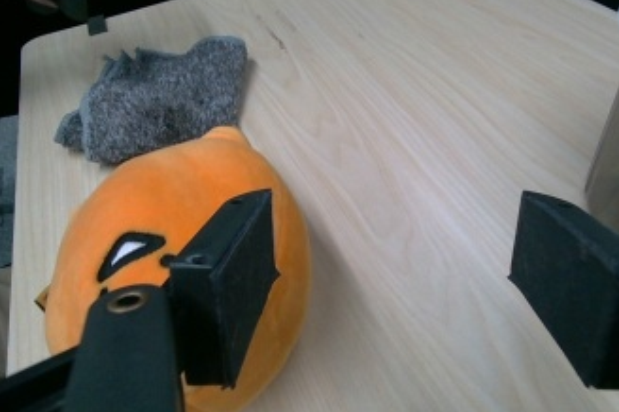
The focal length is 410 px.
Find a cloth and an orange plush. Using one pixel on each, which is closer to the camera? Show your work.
Cloth: pixel (165, 97), depth ≈ 32.2 cm
Orange plush: pixel (161, 193), depth ≈ 17.0 cm
Comparison: 17.0 < 32.2
Closer: orange plush
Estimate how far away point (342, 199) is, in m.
0.30
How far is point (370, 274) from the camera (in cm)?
25.8
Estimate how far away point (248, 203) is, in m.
0.09
